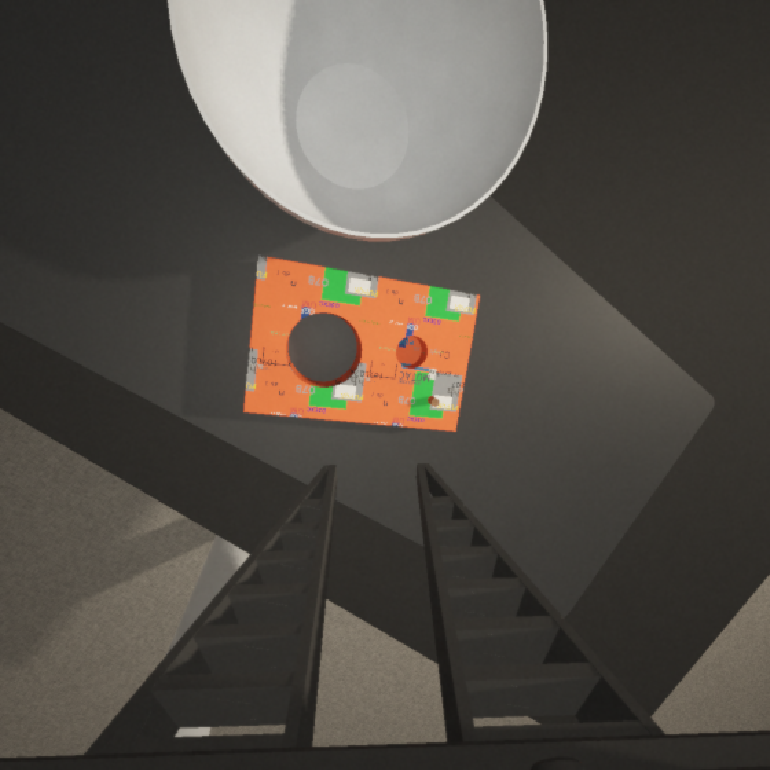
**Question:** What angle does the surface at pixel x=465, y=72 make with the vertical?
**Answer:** 35°.

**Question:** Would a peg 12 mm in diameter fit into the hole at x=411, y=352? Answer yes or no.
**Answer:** Yes.

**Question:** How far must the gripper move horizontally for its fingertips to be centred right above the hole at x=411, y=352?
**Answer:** 51 mm.

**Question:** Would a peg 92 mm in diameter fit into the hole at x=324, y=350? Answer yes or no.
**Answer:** No.

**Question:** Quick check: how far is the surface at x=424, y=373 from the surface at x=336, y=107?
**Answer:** 166 mm.

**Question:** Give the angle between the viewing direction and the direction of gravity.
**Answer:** 15°.

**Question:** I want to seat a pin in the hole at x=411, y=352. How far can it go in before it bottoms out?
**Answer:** 14 mm.

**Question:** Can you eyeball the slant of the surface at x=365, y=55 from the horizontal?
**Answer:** 43°.

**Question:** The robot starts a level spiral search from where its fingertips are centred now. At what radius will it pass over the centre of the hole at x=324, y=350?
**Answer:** 21 mm.

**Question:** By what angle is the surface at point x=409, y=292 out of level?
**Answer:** 0°.

